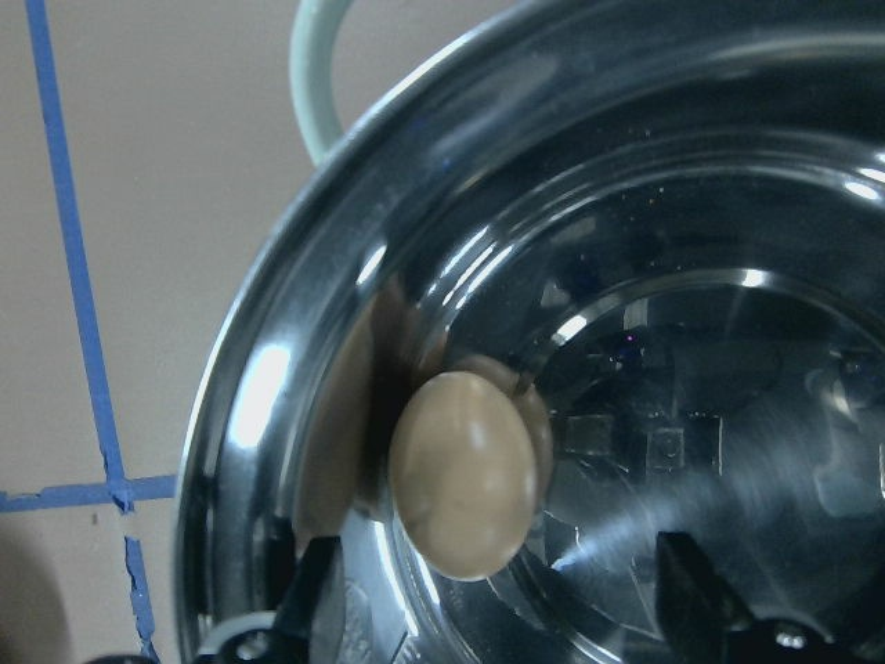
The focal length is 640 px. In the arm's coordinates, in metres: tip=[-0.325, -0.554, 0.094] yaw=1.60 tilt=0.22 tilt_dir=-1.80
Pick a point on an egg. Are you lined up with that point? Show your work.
Egg: at (462, 471)
Spot straight below the gripper: (506, 533)
Offset right in the picture ≈ -0.012 m
Offset up in the picture ≈ 0.018 m
Picture right, in the arm's axes = (cos(yaw), sin(yaw)) = (cos(1.60), sin(1.60)) = (-0.029, 1.000)
Picture up, in the arm's axes = (-sin(yaw), cos(yaw)) = (-1.000, -0.029)
Move = offset right · picture right + offset up · picture up = -0.012 · (-0.029, 1.000) + 0.018 · (-1.000, -0.029) = (-0.018, -0.013) m
New position = tip + move = (-0.325, -0.554) + (-0.018, -0.013) = (-0.343, -0.567) m
Length of the move = √((-0.018)² + (-0.013)²) = 0.022 m
Lined up (within 0.02 m)? 0.022 ≥ 0.02, so no
